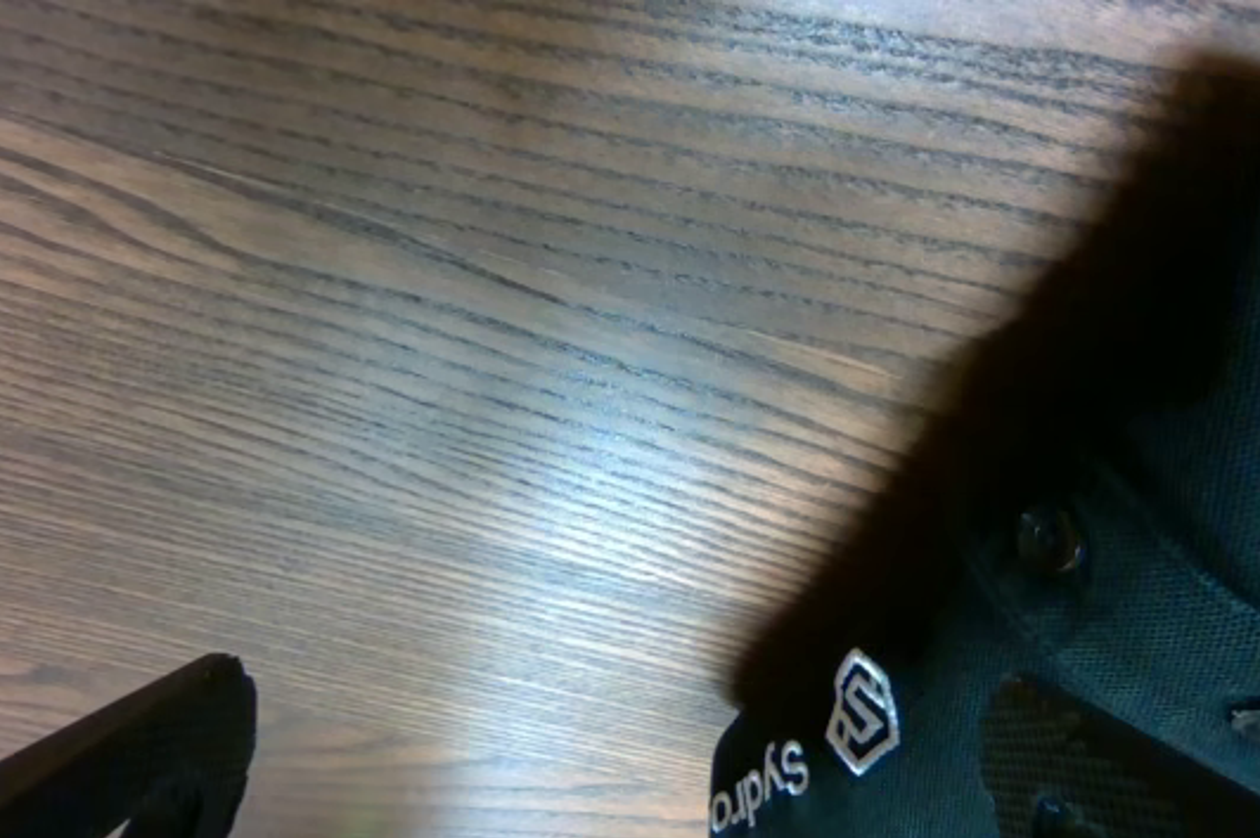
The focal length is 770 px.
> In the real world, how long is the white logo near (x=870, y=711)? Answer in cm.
2.2 cm
